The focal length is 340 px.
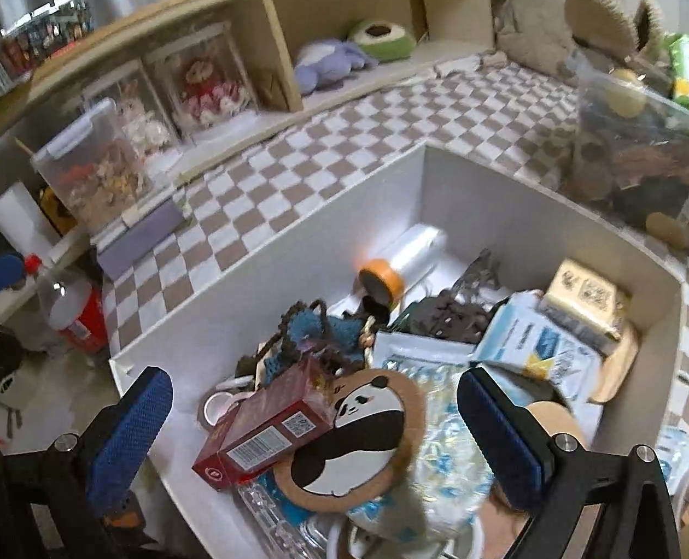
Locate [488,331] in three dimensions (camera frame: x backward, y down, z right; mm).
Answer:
(-227, 37, 104)

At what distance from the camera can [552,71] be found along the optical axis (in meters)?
0.64

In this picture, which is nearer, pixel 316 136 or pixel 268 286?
pixel 268 286

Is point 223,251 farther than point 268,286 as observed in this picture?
Yes

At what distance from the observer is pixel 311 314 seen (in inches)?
9.63

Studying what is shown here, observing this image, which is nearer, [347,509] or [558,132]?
[347,509]

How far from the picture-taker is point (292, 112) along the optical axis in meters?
0.57

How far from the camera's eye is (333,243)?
0.860 ft

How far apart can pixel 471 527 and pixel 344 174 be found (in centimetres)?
43.0

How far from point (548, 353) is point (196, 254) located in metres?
0.38

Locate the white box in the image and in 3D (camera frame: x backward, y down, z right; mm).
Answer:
[270, 247], at (-216, -21, -48)

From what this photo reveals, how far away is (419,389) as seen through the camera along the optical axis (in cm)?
17.7

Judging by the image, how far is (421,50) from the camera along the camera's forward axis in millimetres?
794

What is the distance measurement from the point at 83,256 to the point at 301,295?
456 millimetres

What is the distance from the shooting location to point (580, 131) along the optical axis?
34.0cm

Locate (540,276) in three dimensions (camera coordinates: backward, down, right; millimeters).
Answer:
(-271, -2, 179)

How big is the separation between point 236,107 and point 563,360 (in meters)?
0.64

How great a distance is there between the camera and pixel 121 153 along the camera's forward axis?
1.152 ft
